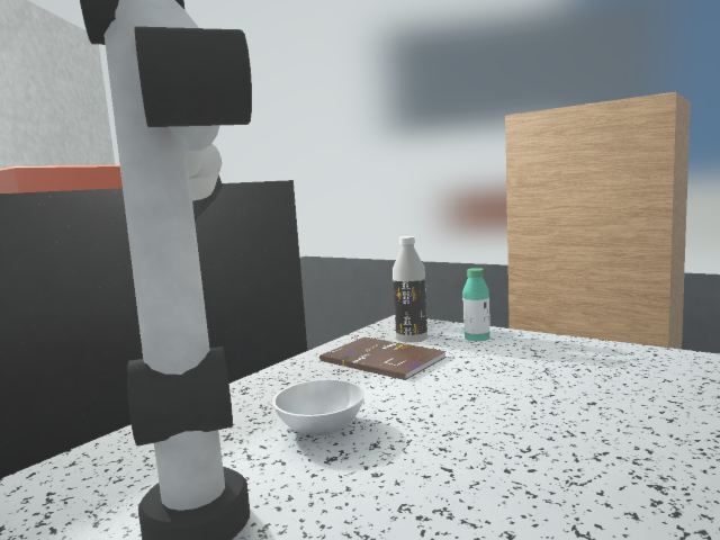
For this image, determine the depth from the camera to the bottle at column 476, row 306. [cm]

99.6 cm.

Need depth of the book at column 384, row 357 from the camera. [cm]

91.8 cm.

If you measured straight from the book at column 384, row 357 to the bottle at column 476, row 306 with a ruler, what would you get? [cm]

21.2 cm.

